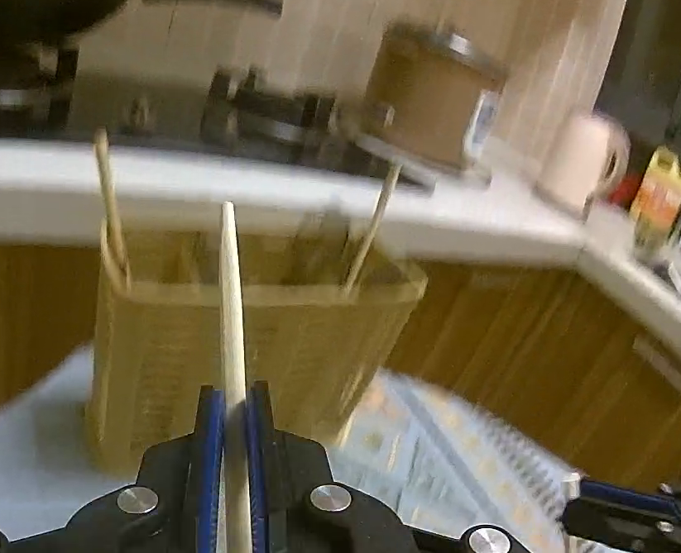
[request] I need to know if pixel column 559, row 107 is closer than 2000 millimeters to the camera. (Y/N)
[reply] Y.
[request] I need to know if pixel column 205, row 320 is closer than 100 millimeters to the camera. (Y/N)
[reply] N.
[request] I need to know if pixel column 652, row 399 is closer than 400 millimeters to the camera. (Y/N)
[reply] N.
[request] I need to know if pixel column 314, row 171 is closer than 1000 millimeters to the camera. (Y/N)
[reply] Y.
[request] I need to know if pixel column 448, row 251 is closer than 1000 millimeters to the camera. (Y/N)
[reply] Y.
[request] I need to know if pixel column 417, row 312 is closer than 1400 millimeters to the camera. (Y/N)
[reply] Y.
